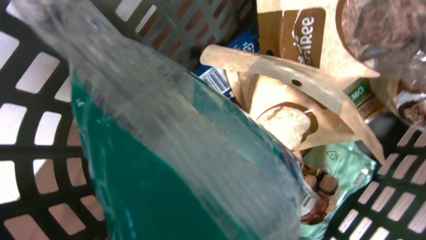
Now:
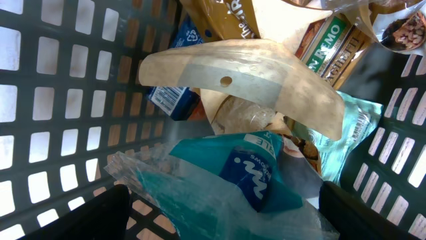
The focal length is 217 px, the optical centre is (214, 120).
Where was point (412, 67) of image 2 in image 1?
[410, 138]
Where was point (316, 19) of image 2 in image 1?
[366, 75]
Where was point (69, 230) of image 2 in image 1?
on the gripper
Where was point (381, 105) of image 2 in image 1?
[375, 163]
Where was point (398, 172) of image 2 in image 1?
[394, 220]
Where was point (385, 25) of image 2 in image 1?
[403, 100]
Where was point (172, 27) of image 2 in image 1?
[222, 36]
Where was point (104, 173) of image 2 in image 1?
hidden
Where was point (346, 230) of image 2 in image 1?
on the gripper
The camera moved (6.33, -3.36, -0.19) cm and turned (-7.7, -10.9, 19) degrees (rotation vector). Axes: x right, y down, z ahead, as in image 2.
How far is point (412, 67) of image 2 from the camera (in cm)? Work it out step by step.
Same point in image 1: (410, 138)
Lens distortion: small
Corrected for the turn = (410, 138) rotated by (7.7, 10.9, -19) degrees = (495, 21)
Parallax in x = 495 - 412 = 83 px
Pixels from centre = 495 - 214 = 281 px
Depth = (focal length · move right - pixels from centre · move ahead) / parallax = (217 · 6.33 - 281 · (-0.19)) / 83 = (1373.61 - (-53.39)) / 83 = 1427 / 83 = 17.2 cm
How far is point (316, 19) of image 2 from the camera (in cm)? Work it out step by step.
Same point in image 1: (366, 75)
Lens distortion: small
Corrected for the turn = (366, 75) rotated by (7.7, 10.9, -19) degrees = (414, -34)
Parallax in x = 414 - 316 = 98 px
Pixels from centre = 414 - 214 = 200 px
Depth = (focal length · move right - pixels from centre · move ahead) / parallax = (217 · 6.33 - 200 · (-0.19)) / 98 = (1373.61 - (-38)) / 98 = 1411.61 / 98 = 14.4 cm
